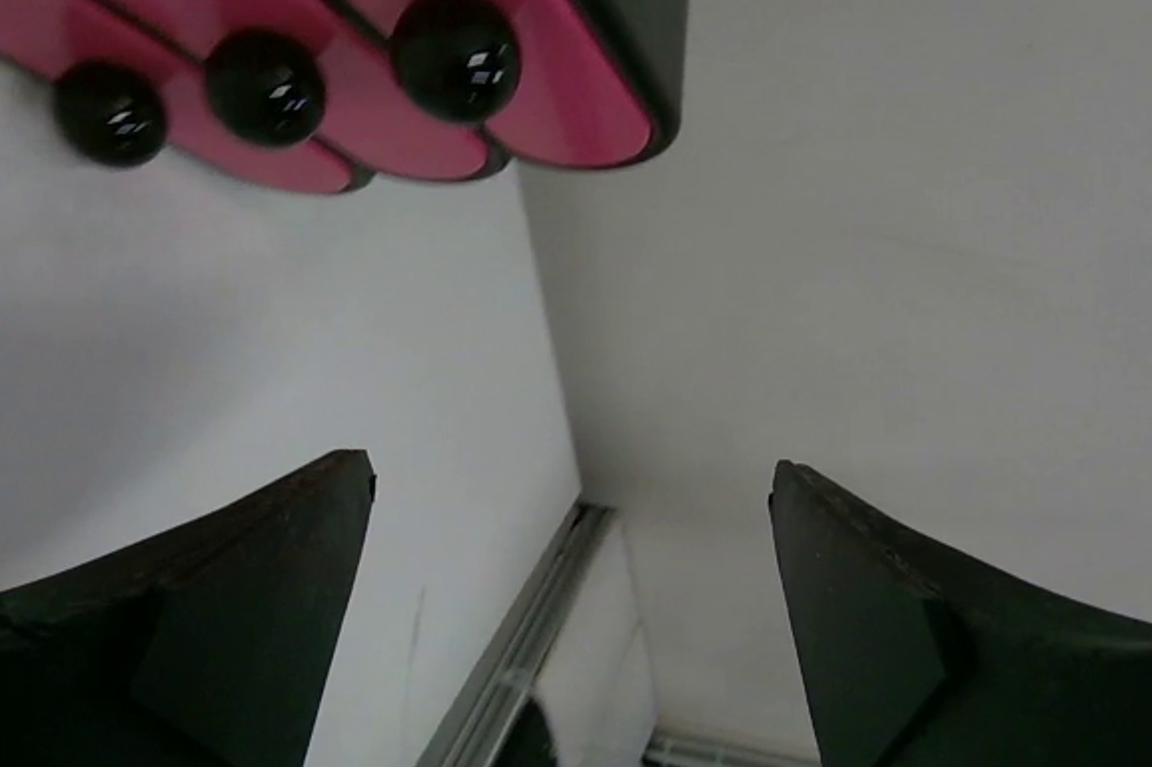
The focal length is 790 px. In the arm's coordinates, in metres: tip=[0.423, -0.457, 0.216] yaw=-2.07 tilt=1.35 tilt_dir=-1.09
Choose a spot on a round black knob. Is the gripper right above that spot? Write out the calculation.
Round black knob: at (452, 48)
Going straight down, the gripper lands: left of the image
Gap right in the image ≈ 0.008 m
Gap up in the image ≈ 0.094 m
Image right, in the arm's axes = (cos(yaw), sin(yaw)) = (cos(-2.07), sin(-2.07)) = (-0.479, -0.878)
Image up, in the arm's axes = (-sin(yaw), cos(yaw)) = (0.878, -0.479)
Move = gap right × image right + gap up × image up = 0.008 × (-0.479, -0.878) + 0.094 × (0.878, -0.479) = (0.079, -0.052) m
Target = tip + move = (0.423, -0.457) + (0.079, -0.052) = (0.502, -0.509) m
Length of the move = √(0.079² + (-0.052)²) = 0.095 m
Lined up (within 0.02 m)? 0.095 ≥ 0.02, so no
